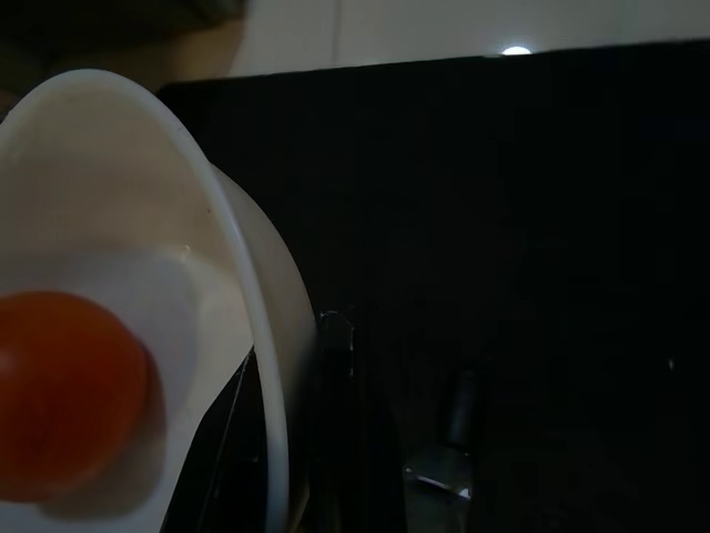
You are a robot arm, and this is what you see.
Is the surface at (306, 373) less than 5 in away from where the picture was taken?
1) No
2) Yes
2
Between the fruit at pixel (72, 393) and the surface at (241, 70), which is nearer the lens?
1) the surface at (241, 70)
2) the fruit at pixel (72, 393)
2
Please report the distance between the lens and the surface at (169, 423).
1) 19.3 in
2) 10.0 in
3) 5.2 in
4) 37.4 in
3
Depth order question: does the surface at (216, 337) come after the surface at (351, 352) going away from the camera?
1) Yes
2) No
1
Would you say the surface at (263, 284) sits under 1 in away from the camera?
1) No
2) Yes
1
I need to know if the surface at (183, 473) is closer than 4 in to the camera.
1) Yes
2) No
1
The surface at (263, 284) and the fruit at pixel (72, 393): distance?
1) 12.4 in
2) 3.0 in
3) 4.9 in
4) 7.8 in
2
